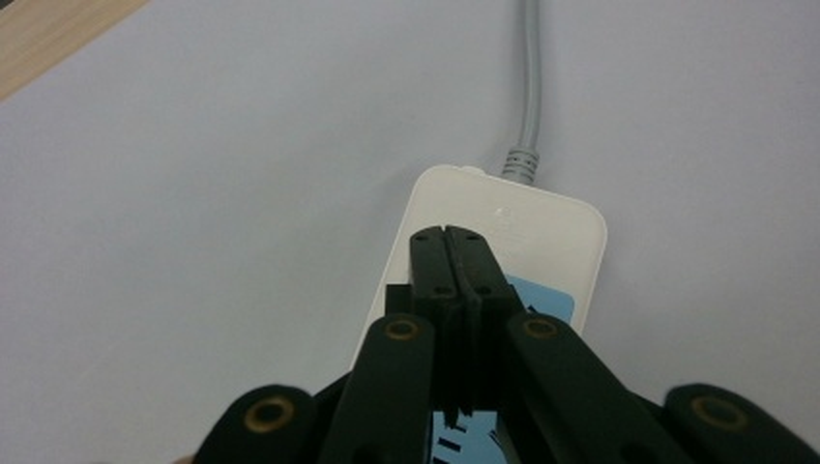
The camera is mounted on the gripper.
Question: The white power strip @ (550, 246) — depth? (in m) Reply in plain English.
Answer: It's 0.145 metres away.

